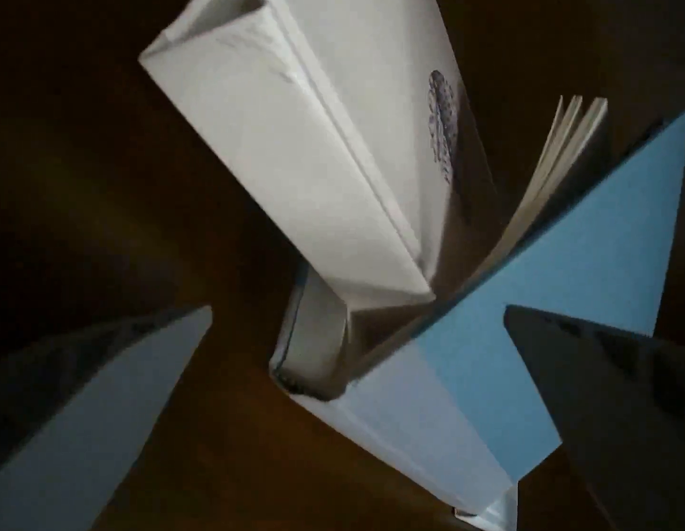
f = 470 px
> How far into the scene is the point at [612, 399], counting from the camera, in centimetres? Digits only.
7.8
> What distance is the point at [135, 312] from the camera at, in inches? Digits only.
4.4
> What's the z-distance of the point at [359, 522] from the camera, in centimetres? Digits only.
21.5
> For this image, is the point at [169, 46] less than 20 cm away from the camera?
Yes
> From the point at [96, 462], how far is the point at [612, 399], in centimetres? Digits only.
8.7
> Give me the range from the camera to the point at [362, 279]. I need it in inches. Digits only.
5.7
